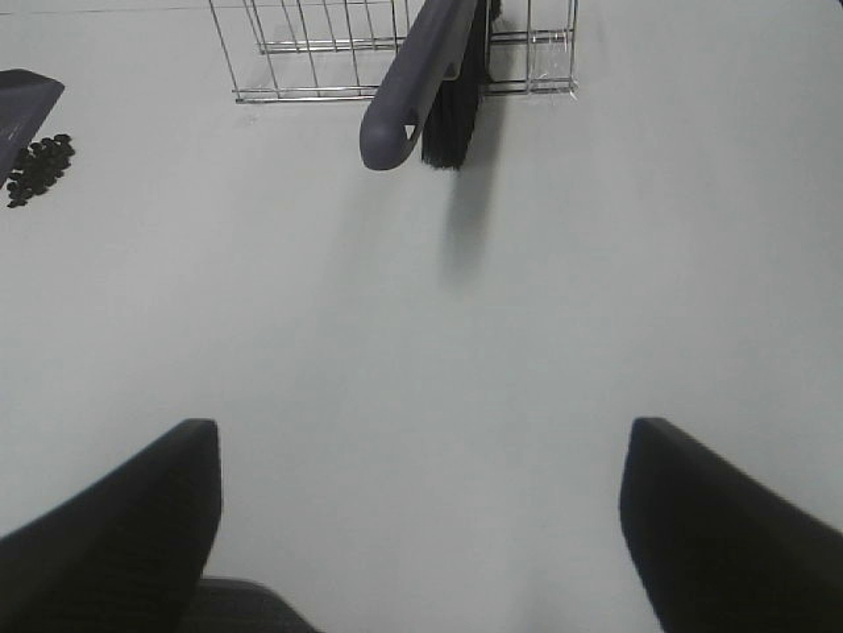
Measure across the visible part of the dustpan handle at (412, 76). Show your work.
Real size: about 2.7 cm
Edge pixels: (392, 65), (436, 89)
Size in pixels = sqrt((436 - 392)^2 + (89 - 65)^2) = 50 px
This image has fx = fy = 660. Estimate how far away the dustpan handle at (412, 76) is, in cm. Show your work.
Distance from the camera = focal length * real size / size in pixels = 660 * 2.7 / 50 = 35.6 cm
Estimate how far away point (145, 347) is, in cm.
42.4
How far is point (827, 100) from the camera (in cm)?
52.7
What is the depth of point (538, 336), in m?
0.406
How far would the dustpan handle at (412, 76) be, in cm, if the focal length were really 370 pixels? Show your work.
Distance from the camera = focal length * real size / size in pixels = 370 * 2.7 / 50 = 20.0 cm
